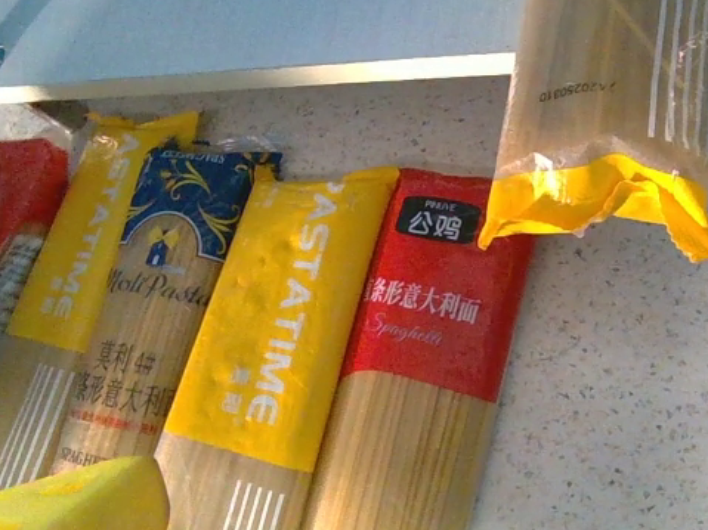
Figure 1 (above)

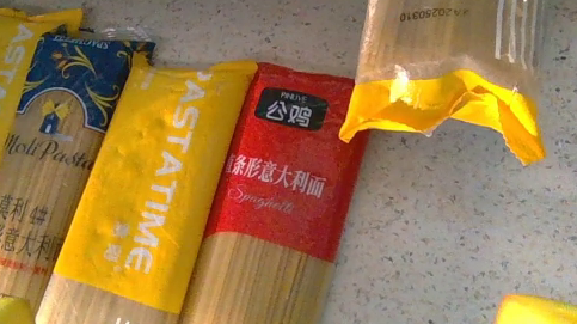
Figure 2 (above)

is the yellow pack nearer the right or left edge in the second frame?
Left.
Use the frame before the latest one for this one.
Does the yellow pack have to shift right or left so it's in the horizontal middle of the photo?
Right.
